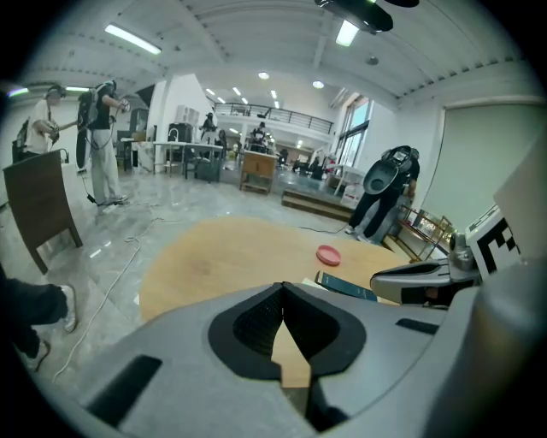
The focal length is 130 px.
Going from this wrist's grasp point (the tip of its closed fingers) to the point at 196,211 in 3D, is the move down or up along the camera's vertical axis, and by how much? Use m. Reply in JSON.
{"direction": "up", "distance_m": 0.141}

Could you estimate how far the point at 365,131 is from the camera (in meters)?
3.411

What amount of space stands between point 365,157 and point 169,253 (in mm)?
4090

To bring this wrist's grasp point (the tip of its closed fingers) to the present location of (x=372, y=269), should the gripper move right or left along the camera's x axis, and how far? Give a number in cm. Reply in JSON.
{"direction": "right", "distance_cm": 32.6}

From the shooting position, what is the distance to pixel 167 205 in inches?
51.85

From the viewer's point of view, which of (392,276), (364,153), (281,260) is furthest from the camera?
(364,153)

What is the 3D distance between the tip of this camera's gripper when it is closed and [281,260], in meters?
0.247

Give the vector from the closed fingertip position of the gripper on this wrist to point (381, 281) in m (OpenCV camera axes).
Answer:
(0.129, 0.029, 0.025)

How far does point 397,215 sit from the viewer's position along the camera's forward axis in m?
1.496

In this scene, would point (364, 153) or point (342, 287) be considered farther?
point (364, 153)

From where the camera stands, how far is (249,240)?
394 millimetres

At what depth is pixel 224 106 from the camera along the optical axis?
14.534 ft

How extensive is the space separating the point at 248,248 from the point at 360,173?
3130 millimetres

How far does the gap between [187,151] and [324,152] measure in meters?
5.301

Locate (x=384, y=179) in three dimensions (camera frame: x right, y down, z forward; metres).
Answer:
(1.166, -0.439, 1.156)

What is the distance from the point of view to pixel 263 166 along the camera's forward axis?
7.356ft

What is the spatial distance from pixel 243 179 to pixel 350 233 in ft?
7.022

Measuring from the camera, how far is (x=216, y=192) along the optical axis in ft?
6.913

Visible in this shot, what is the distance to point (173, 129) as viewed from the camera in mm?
2190

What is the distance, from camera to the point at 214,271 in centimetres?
26.2

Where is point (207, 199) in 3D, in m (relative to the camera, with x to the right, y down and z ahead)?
(-1.046, -0.286, 1.761)

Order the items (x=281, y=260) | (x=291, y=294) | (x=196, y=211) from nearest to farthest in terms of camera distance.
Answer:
(x=291, y=294) → (x=281, y=260) → (x=196, y=211)

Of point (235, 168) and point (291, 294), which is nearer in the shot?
point (291, 294)

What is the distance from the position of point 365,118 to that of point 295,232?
5.428m

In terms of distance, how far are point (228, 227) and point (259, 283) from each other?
0.240 metres

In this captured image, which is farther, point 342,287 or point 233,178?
point 233,178

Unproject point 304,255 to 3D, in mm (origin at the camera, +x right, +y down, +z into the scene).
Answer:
(83, 113, 389)
